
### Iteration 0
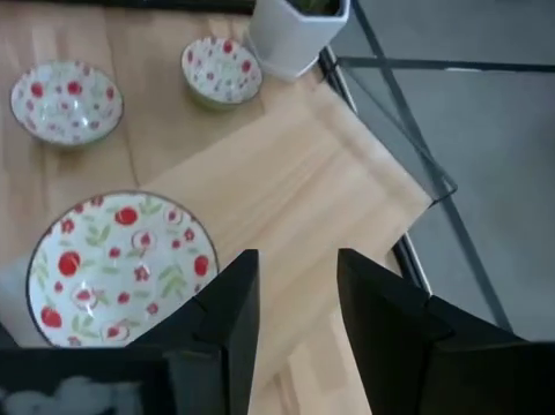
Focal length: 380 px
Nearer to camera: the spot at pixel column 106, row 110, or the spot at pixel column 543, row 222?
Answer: the spot at pixel column 106, row 110
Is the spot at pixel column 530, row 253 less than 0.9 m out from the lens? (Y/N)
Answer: N
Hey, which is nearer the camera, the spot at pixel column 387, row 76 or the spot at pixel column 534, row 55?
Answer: the spot at pixel column 387, row 76

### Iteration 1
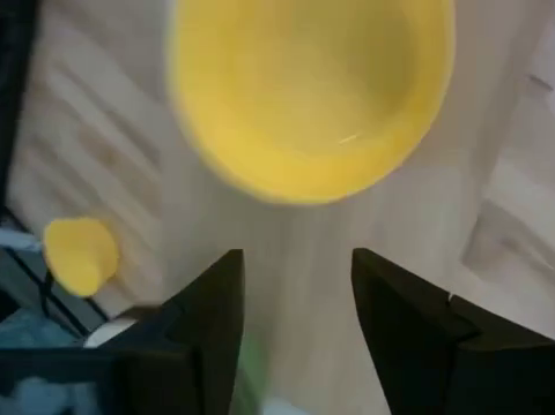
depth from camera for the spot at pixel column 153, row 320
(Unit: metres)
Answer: 0.07 m
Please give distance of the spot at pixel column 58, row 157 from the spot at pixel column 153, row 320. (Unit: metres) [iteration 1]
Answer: 0.58 m
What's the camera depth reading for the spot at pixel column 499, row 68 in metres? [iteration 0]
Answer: 2.55 m

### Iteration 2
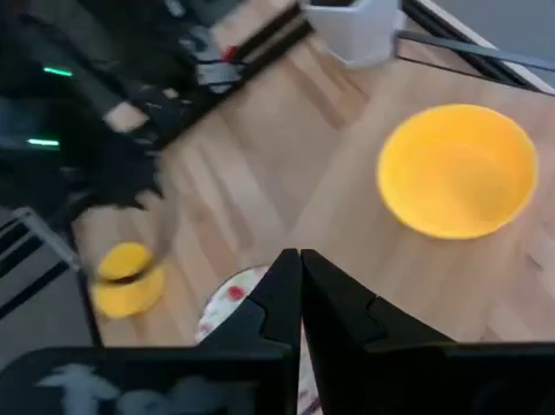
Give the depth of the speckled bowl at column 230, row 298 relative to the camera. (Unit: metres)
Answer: 0.32 m
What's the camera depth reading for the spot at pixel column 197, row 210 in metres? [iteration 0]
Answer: 0.34 m
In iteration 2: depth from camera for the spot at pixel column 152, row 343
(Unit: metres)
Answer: 0.59 m
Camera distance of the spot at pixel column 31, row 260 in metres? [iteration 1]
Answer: 2.35 m
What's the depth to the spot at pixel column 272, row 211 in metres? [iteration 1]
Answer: 0.24 m
